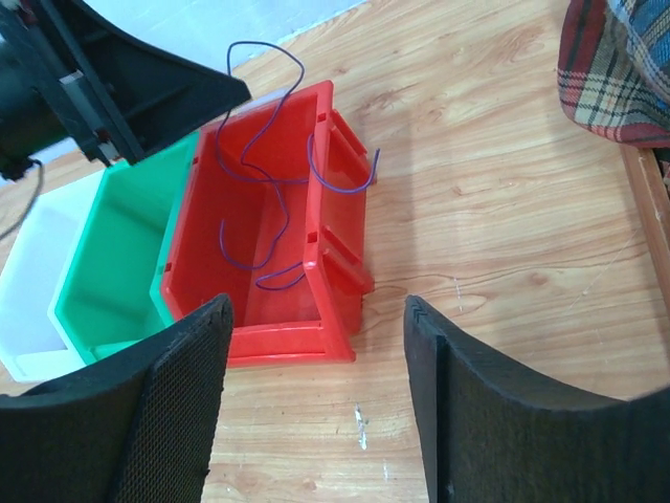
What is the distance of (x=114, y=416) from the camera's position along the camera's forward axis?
68mm

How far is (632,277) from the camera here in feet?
0.77

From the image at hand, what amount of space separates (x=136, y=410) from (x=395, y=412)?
21.4 centimetres

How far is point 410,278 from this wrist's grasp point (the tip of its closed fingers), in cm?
16.0

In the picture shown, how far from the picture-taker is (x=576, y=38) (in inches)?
7.97

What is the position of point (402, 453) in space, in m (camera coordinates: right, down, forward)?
(0.038, 0.114, 0.254)

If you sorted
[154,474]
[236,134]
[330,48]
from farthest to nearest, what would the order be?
[330,48]
[236,134]
[154,474]

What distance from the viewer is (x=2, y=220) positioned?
70.2 centimetres

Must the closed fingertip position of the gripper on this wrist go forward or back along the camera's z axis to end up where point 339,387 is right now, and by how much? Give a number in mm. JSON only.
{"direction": "forward", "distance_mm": 142}

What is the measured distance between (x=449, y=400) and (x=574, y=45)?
0.629ft

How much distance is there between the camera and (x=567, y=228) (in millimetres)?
261

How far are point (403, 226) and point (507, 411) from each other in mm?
263

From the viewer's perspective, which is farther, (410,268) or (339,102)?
(339,102)

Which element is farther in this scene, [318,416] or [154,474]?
[318,416]

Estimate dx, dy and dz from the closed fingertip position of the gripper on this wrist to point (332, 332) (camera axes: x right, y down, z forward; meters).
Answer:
(0.004, 0.028, 0.110)

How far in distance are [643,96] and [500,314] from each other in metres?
0.13

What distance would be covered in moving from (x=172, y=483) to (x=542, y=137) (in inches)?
11.46

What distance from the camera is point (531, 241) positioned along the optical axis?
269mm

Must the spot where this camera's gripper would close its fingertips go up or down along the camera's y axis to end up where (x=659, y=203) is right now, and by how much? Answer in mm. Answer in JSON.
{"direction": "up", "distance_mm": 40}

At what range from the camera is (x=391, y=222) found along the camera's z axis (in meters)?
0.33

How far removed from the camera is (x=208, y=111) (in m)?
0.27

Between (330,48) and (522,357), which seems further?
(330,48)

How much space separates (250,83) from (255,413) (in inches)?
14.06

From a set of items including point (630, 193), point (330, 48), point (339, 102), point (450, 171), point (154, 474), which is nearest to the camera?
point (154, 474)

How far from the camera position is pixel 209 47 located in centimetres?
51.7

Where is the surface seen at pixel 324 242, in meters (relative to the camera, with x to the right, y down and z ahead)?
(-0.006, -0.005, 0.252)

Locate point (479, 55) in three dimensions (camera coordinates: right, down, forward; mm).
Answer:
(114, -155, 352)
